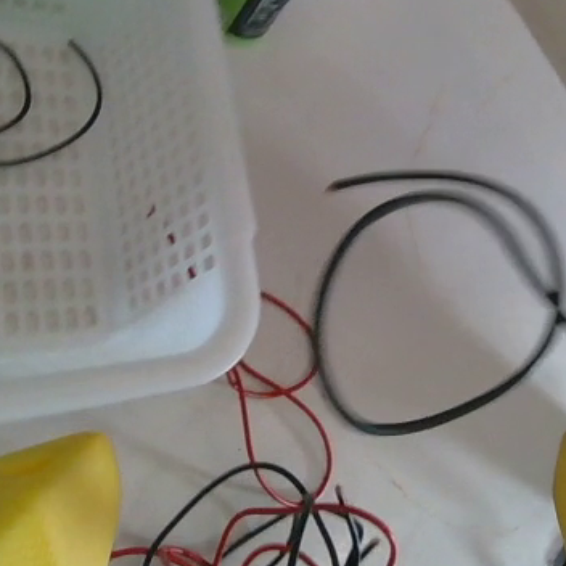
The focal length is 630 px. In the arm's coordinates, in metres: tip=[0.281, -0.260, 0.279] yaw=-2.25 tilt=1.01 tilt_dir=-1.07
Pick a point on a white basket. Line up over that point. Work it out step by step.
White basket: at (76, 278)
Going straight down, the gripper lands at: (51, 512)
Error right in the image ≈ -0.008 m (measured in the arm's xy plane; from this camera angle, the point appears right of the landing spot)
Error up in the image ≈ 0.113 m
Image right, in the arm's axes = (cos(yaw), sin(yaw)) = (cos(-2.25), sin(-2.25)) = (-0.628, -0.778)
Image up, in the arm's axes = (-sin(yaw), cos(yaw)) = (0.778, -0.628)
Move = error right × image right + error up × image up = -0.008 × (-0.628, -0.778) + 0.113 × (0.778, -0.628) = (0.093, -0.065) m
Goal = tip + move = (0.281, -0.260) + (0.093, -0.065) = (0.374, -0.325) m
Distance to move = √(0.093² + (-0.065)²) = 0.113 m
Lined up to begin with (within 0.02 m)? 0.113 ≥ 0.02, so no
